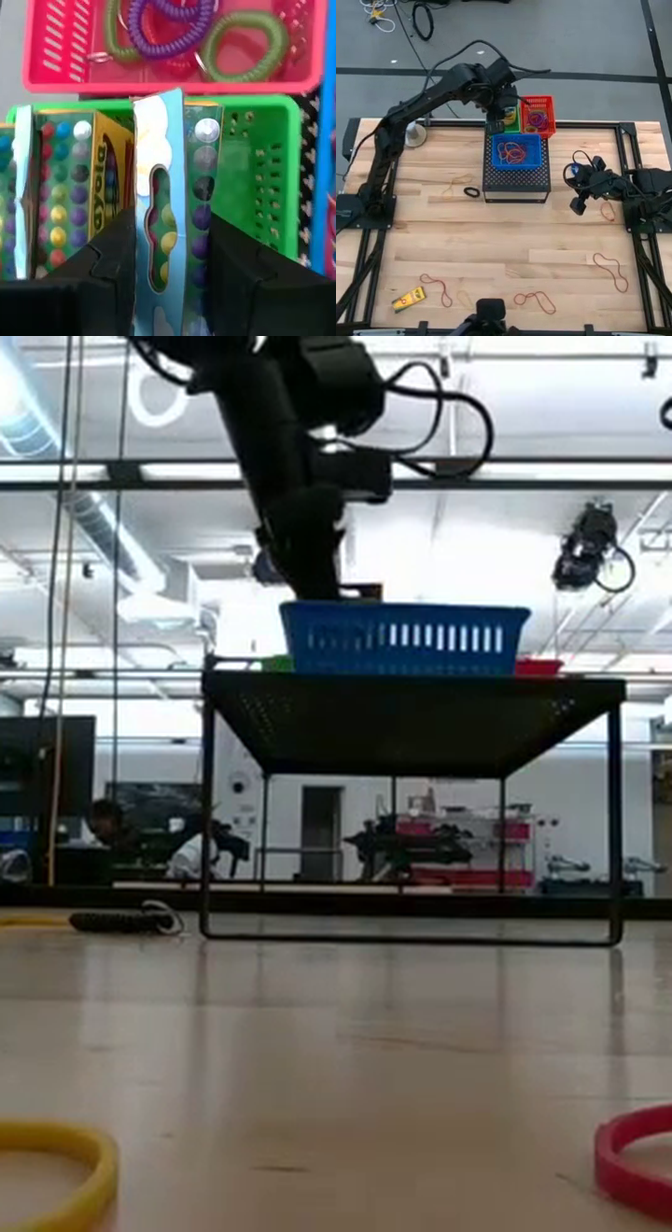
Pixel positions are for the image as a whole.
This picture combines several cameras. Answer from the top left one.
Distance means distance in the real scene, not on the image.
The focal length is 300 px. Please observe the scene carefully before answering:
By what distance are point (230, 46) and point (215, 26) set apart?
0.052ft

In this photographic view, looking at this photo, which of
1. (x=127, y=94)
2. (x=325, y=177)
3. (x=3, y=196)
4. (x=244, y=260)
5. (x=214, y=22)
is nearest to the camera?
(x=244, y=260)

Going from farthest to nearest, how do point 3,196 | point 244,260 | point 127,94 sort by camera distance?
1. point 127,94
2. point 3,196
3. point 244,260

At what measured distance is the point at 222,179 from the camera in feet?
0.640

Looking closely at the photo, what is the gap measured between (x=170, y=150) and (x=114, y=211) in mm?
47

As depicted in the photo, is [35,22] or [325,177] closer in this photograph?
[325,177]

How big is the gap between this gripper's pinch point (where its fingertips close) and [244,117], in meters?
0.075

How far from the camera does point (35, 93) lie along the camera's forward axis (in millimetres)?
161

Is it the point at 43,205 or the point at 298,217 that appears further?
the point at 298,217

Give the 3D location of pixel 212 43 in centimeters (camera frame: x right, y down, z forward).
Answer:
(2.6, -7.6, 18.7)

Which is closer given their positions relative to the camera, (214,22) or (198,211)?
(198,211)

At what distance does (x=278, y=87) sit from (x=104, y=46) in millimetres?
120

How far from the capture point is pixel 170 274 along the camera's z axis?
0.263 feet

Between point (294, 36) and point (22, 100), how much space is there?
54.31 inches

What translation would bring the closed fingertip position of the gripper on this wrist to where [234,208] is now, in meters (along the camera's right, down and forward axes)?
(0.042, 0.005, 0.083)

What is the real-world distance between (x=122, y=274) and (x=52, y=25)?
0.168 metres

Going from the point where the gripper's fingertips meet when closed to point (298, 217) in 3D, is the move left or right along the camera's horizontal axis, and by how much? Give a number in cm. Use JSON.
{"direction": "right", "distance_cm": 6.1}

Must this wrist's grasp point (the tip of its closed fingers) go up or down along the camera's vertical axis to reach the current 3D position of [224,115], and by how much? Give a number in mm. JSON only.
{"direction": "up", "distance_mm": 46}

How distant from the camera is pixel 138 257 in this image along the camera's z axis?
8.5 cm

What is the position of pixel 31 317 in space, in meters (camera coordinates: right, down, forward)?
(-0.016, 0.018, 0.034)

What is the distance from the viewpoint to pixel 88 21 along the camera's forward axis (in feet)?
0.691

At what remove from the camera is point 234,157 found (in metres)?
0.194

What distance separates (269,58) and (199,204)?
0.384ft

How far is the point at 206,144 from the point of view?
0.081m

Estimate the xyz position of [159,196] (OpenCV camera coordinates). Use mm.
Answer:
(-2, 8, 84)

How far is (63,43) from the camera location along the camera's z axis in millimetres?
188

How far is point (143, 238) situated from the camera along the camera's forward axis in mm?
84
